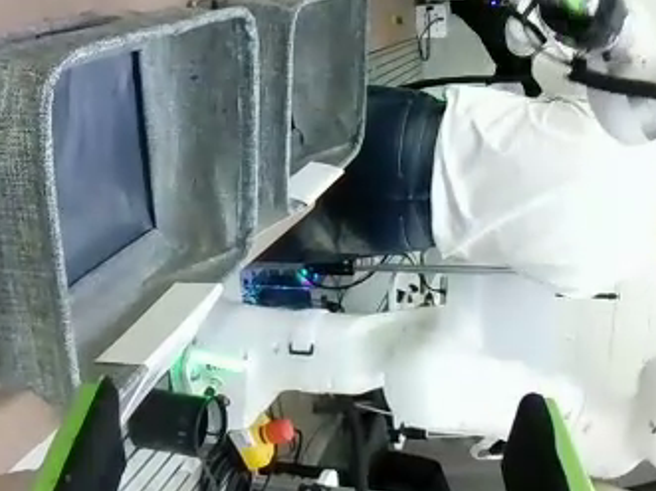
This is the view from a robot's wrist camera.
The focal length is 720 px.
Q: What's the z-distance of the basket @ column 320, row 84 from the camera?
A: It's 93.8cm away.
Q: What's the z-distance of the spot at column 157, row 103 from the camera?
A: It's 59.1cm away.
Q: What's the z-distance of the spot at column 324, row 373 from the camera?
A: It's 93.3cm away.
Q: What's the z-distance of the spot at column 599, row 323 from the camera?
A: It's 359.6cm away.
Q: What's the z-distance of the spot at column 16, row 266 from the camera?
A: It's 35.8cm away.
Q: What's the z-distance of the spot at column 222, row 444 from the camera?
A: It's 106.0cm away.
